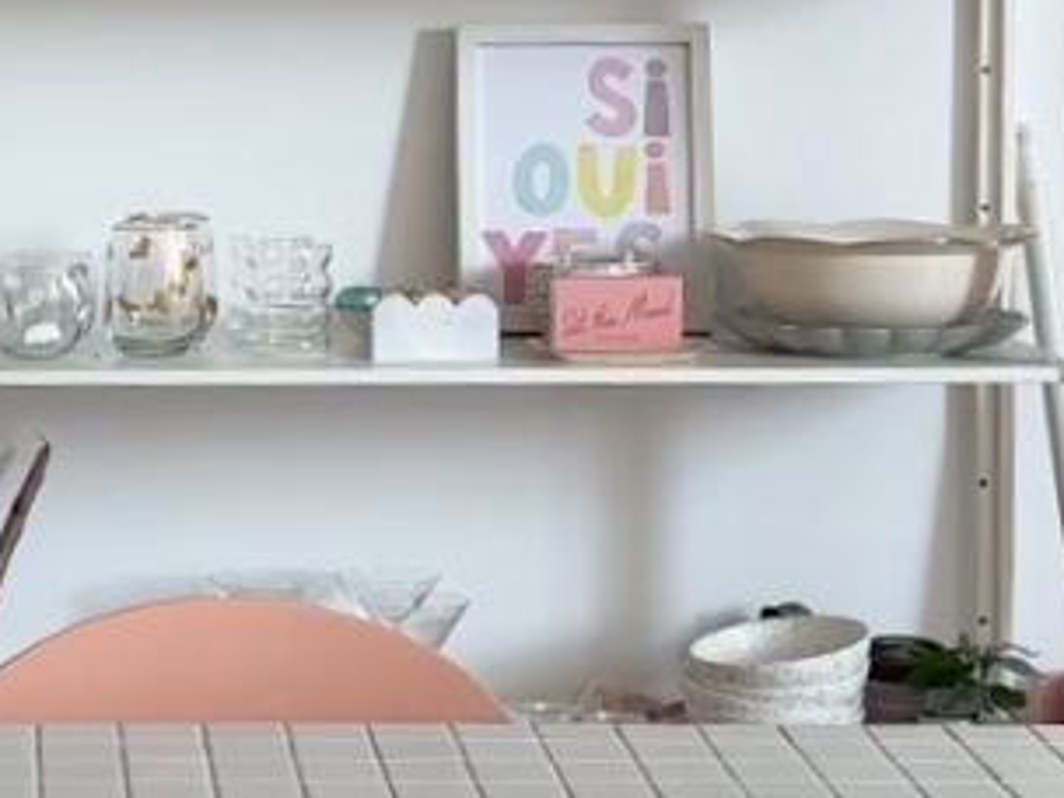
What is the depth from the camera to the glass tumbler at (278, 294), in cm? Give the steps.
Edges: (278, 234), (278, 353)
Physical size across the line of sight ≈ 11.0 cm
Apparent size = 353 − 234 = 119 px
Focal length ≈ 3590 px
Depth = focal length × physical size / apparent size = 3590 × 11.0 / 119 = 331.8 cm
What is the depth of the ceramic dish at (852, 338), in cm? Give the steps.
Edges: (718, 334), (1018, 332)
Physical size across the line of sight ≈ 26.3 cm
Apparent size = √((1018 − 718)² + (334 − 332)²) = 300 px
Depth = focal length × physical size / apparent size = 3590 × 26.3 / 300 = 314.7 cm
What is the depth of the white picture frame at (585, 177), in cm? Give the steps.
Edges: (537, 26), (537, 330)
Physical size across the line of sight ≈ 28.6 cm
Apparent size = 330 − 26 = 304 px
Depth = focal length × physical size / apparent size = 3590 × 28.6 / 304 = 337.7 cm
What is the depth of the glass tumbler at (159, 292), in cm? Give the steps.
Edges: (159, 212), (159, 357)
Physical size across the line of sight ≈ 13.0 cm
Apparent size = 357 − 212 = 145 px
Depth = focal length × physical size / apparent size = 3590 × 13.0 / 145 = 321.9 cm
